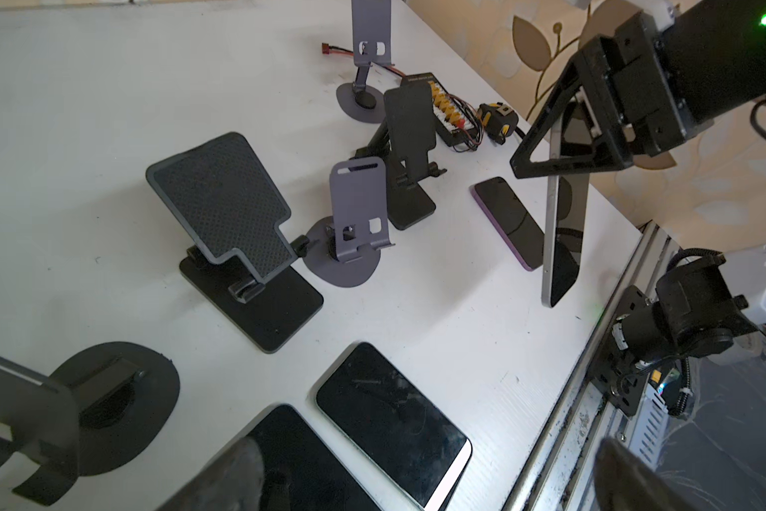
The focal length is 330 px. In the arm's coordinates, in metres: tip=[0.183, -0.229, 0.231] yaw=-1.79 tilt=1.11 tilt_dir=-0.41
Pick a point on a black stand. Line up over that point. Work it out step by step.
Black stand: at (37, 422)
Where the gripper would land: (326, 498)
Offset right in the image ≈ -0.163 m
Offset up in the image ≈ 0.029 m
Image right, in the arm's axes = (cos(yaw), sin(yaw)) = (cos(-1.79), sin(-1.79)) = (-0.217, -0.976)
Image up, in the arm's axes = (-sin(yaw), cos(yaw)) = (0.976, -0.217)
Move = offset right × image right + offset up × image up = -0.163 × (-0.217, -0.976) + 0.029 × (0.976, -0.217) = (0.064, 0.153) m
New position = tip + move = (0.183, -0.229) + (0.064, 0.153) = (0.247, -0.076) m
Length of the move = √(0.064² + 0.153²) = 0.166 m
Lined up to begin with (within 0.02 m)? 0.166 ≥ 0.02, so no
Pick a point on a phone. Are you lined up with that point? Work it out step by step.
Phone: at (368, 399)
Where the gripper would land: (326, 498)
Offset right in the image ≈ 0.025 m
Offset up in the image ≈ 0.070 m
Image right, in the arm's axes = (cos(yaw), sin(yaw)) = (cos(-1.79), sin(-1.79)) = (-0.217, -0.976)
Image up, in the arm's axes = (-sin(yaw), cos(yaw)) = (0.976, -0.217)
Move = offset right × image right + offset up × image up = 0.025 × (-0.217, -0.976) + 0.070 × (0.976, -0.217) = (0.063, -0.040) m
New position = tip + move = (0.183, -0.229) + (0.063, -0.040) = (0.246, -0.269) m
Length of the move = √(0.063² + (-0.040)²) = 0.075 m
Lined up (within 0.02 m)? 0.075 ≥ 0.02, so no
